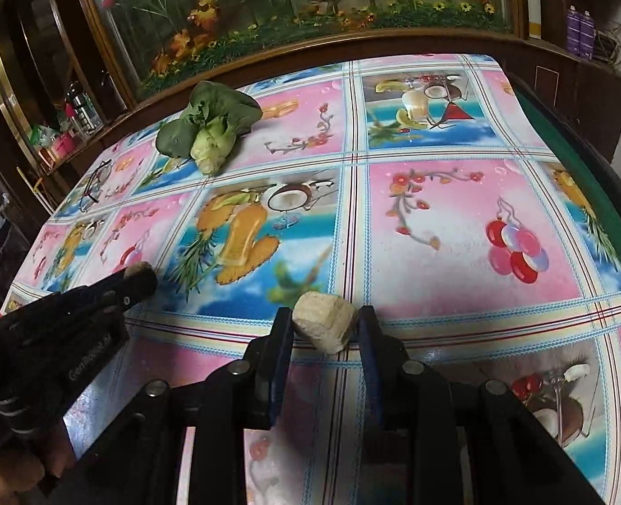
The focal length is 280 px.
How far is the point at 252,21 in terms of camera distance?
772 mm

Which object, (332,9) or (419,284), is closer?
(419,284)

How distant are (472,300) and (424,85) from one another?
22.7cm

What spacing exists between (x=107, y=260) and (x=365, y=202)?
9.18 inches

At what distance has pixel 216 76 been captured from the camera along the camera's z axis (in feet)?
2.870

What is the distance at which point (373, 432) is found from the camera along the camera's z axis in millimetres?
89

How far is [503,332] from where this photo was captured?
0.319 ft

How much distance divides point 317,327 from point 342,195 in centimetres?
10.2

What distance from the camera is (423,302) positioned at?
0.119 m

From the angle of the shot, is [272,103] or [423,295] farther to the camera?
[272,103]

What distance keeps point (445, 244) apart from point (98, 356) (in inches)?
6.80

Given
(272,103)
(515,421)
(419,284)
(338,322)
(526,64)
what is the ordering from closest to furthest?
(515,421)
(338,322)
(419,284)
(272,103)
(526,64)

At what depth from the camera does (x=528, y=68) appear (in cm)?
60.4

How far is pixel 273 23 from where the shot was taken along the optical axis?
774 mm

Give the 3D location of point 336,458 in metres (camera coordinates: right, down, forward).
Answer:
(0.009, 0.080, 0.086)

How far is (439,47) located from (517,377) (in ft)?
3.306

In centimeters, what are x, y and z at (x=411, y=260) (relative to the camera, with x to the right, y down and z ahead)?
(5.1, 0.4, 13.4)

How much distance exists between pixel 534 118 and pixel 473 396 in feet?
0.922

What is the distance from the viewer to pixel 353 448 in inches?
3.43

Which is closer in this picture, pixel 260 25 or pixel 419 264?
pixel 419 264

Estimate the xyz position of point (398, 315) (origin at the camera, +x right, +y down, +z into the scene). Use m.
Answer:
(0.039, 0.029, 0.118)

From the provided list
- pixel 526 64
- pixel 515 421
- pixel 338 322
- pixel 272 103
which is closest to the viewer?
pixel 515 421

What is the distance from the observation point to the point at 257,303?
0.466ft
